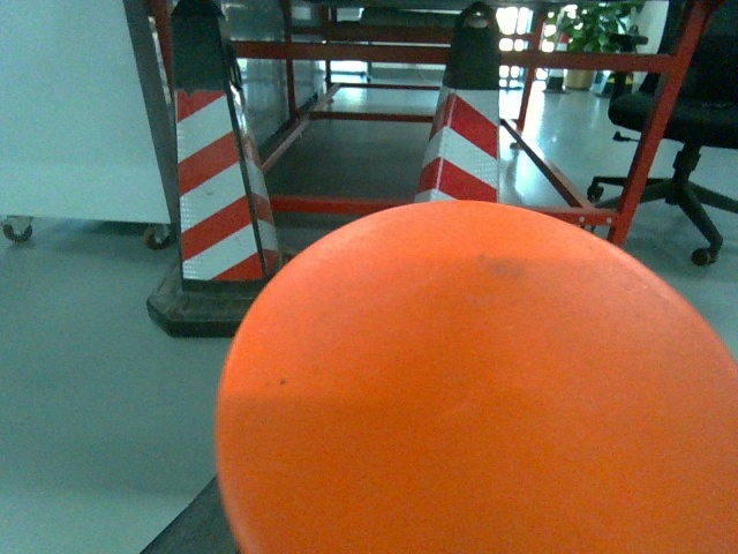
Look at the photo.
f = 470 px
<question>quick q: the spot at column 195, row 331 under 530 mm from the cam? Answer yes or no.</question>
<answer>no</answer>
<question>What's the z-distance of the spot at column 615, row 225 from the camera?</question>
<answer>1398 mm</answer>
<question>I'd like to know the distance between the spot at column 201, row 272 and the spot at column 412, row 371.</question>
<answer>1054 mm</answer>
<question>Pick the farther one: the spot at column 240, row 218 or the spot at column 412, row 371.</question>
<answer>the spot at column 240, row 218</answer>
